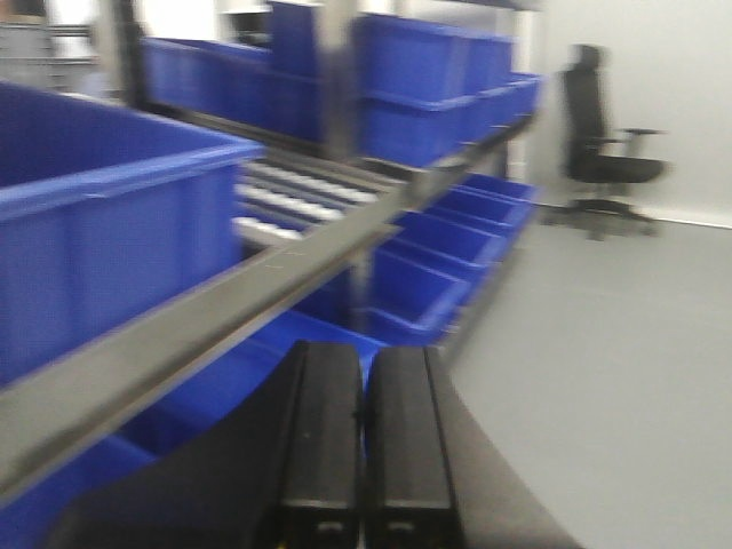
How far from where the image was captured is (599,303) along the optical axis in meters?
2.405

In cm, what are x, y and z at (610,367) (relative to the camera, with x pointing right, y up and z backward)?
(88.1, -40.6, -194.8)

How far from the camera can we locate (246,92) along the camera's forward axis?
4.190 feet

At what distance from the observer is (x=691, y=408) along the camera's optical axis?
1720 millimetres

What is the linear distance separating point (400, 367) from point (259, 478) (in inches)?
1.63

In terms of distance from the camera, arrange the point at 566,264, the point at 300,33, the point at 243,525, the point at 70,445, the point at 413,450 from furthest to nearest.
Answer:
the point at 566,264 → the point at 300,33 → the point at 70,445 → the point at 413,450 → the point at 243,525

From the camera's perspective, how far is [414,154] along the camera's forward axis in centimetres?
119.1

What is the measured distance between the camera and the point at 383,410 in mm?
91

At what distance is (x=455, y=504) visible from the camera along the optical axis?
0.226 feet

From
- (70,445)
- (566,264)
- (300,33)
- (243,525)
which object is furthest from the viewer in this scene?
(566,264)

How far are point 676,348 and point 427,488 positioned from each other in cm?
231.5

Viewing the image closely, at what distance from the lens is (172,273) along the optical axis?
587 mm

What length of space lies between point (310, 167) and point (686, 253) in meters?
2.536

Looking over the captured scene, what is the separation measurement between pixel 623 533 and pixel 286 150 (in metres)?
1.149

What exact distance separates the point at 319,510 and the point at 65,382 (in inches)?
18.90

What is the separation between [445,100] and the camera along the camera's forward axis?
4.017 ft

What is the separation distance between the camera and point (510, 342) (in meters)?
2.121

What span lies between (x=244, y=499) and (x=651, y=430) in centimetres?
185.5

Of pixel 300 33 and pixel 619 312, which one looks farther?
pixel 619 312

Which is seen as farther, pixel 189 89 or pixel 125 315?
pixel 189 89

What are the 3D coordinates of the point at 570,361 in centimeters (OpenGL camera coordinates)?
(76.0, -39.5, -198.7)

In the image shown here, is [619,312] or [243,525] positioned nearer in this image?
[243,525]

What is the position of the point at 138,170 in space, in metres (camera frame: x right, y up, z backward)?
(-0.191, 0.070, -0.506)
